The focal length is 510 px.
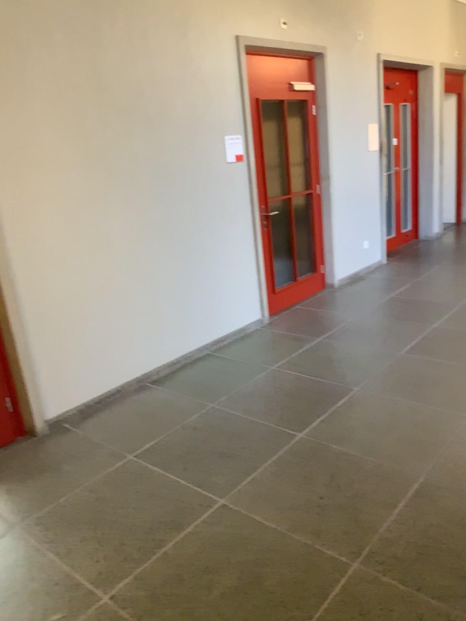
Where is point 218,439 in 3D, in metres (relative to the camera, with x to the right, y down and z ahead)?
(-0.08, 0.78, 2.96)

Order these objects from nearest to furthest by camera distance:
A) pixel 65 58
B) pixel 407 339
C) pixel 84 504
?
pixel 84 504 → pixel 65 58 → pixel 407 339

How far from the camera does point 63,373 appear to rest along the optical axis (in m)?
3.33

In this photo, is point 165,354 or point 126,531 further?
point 165,354

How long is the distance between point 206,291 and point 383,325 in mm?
1551

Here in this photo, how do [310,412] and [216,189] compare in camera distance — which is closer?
[310,412]

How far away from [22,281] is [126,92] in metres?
1.45

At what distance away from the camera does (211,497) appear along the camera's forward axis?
2.45m

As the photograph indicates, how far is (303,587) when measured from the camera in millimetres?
1892

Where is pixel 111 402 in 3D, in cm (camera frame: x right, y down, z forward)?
(-83, 69, 356)

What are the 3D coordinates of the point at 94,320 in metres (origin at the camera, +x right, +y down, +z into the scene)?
(-0.93, 0.11, 3.46)

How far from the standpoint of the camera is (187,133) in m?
3.91

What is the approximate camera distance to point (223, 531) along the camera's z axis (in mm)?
2225

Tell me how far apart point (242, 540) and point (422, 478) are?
91 cm

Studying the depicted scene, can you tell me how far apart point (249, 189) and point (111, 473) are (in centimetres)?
278

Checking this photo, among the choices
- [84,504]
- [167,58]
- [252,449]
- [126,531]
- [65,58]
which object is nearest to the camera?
[126,531]

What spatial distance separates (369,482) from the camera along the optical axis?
243 centimetres

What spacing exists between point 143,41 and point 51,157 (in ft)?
3.64

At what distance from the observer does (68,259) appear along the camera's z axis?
10.7 ft

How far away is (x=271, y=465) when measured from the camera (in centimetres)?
264

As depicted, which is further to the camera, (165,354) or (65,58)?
(165,354)

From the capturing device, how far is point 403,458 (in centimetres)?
259

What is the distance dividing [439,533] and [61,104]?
119 inches
